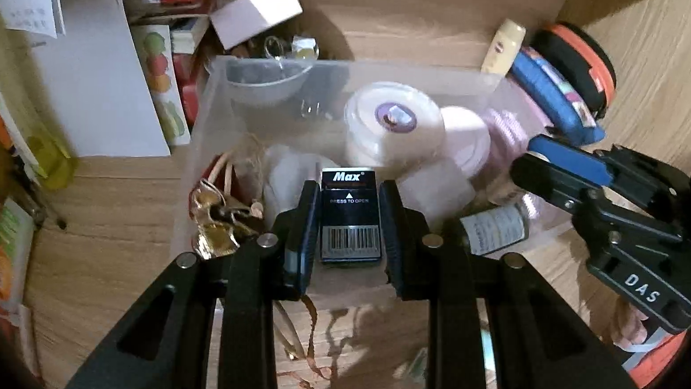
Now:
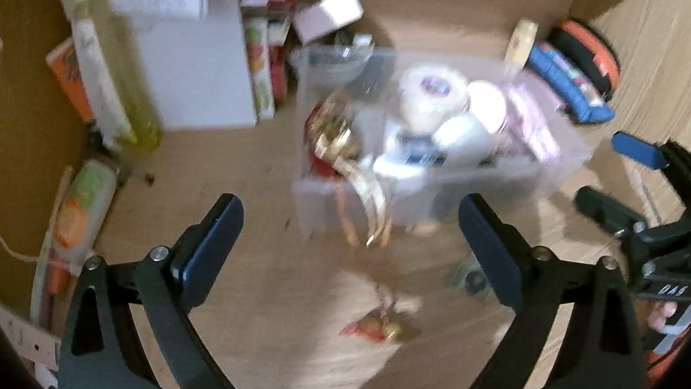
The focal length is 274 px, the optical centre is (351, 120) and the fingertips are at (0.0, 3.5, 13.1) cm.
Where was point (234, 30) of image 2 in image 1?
[124, 40]
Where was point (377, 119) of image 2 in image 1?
[307, 170]
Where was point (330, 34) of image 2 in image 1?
[260, 37]
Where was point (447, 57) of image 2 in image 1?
[413, 68]
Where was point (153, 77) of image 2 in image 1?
[58, 98]
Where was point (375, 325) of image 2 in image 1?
out of view
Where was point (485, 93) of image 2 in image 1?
[462, 120]
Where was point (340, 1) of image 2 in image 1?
out of view
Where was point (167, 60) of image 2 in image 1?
[64, 80]
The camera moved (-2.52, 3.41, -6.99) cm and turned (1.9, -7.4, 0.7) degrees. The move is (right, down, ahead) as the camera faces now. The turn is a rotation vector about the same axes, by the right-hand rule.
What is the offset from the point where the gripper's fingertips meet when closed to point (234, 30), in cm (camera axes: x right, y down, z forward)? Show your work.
In image 1: (124, 40)
Lens distortion: too large to triangulate
Estimated depth ~ 21.2 cm
Right of the camera ~ -10.1 cm
Down from the camera ~ -7.8 cm
Offset = (right, down, depth) - fingertips = (-10.1, -7.8, 21.2) - (0.0, 3.5, 13.1) = (-10.1, -11.3, 8.1) cm
If I closed now, would that point be between the fingertips? no
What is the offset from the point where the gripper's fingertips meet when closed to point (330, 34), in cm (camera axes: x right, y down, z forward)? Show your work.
In image 1: (260, 37)
Lens distortion: too large to triangulate
Estimated depth ~ 29.4 cm
Right of the camera ~ -2.3 cm
Down from the camera ~ -9.5 cm
Offset = (right, down, depth) - fingertips = (-2.3, -9.5, 29.4) - (0.0, 3.5, 13.1) = (-2.3, -13.0, 16.3) cm
If I closed now, would that point be between the fingertips? no
